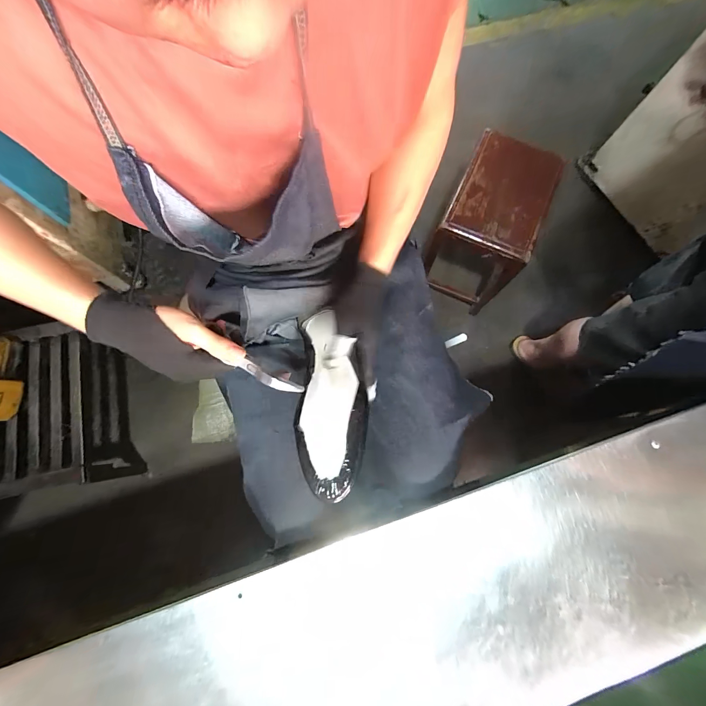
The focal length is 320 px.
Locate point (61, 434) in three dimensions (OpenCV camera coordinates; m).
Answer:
(-0.776, 0.216, 0.853)

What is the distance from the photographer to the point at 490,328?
3.824 feet

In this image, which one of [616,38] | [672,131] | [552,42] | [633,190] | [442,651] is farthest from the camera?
[552,42]

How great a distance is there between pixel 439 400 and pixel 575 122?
1801 millimetres

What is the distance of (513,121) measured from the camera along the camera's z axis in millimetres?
1649

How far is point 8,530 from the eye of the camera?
87.5 centimetres

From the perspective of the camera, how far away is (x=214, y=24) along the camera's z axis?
95 millimetres

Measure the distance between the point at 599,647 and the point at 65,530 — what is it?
4.352 ft

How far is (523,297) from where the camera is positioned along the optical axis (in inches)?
46.51

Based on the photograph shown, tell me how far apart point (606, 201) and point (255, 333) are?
1.443m

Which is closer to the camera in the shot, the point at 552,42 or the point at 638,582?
the point at 638,582

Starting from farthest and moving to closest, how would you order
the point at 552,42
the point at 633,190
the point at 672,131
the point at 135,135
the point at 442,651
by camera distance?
the point at 552,42 > the point at 633,190 > the point at 672,131 > the point at 442,651 > the point at 135,135

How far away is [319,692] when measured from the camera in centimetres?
35.5

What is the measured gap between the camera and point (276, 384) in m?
0.344

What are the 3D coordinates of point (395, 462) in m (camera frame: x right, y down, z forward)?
(0.054, 0.140, 0.410)

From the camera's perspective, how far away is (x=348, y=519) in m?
0.402

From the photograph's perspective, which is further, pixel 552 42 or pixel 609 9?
pixel 552 42

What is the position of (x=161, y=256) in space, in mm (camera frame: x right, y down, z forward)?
(-743, -374, 1246)

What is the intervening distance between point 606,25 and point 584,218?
0.931 m

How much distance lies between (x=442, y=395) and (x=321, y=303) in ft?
0.706

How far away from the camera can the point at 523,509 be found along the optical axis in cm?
38.1

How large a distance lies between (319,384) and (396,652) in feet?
1.043

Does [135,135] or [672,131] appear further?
[672,131]
